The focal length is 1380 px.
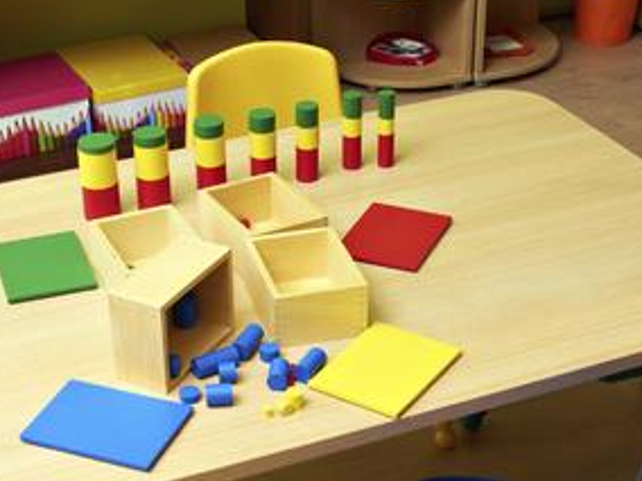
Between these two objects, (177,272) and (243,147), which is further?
(243,147)

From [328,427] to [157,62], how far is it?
2.48 m

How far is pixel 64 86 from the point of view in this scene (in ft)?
12.8

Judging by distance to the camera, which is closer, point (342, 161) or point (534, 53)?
point (342, 161)

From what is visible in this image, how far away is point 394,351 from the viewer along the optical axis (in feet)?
6.13

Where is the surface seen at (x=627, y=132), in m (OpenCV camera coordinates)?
(0.90, -0.32, 4.14)

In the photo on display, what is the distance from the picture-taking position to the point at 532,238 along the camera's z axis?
2176 mm

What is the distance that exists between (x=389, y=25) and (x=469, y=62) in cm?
37

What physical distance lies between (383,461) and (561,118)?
2.49 ft

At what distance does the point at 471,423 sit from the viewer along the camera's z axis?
9.26ft

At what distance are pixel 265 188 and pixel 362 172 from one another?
0.26m

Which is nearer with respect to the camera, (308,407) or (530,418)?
(308,407)

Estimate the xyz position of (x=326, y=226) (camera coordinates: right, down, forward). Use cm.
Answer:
(1, -2, 206)

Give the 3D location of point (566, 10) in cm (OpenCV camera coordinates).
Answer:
(87, -81, 502)

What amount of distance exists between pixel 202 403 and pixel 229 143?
0.82 metres

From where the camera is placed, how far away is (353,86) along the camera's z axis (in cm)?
442

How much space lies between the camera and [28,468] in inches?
65.5

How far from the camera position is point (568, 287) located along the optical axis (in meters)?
2.04

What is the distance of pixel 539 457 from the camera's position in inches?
109

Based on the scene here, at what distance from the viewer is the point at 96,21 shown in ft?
14.1

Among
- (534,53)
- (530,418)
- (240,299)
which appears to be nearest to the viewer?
(240,299)

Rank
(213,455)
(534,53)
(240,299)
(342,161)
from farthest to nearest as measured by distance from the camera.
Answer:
(534,53) > (342,161) > (240,299) > (213,455)

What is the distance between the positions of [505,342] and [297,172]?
60 centimetres
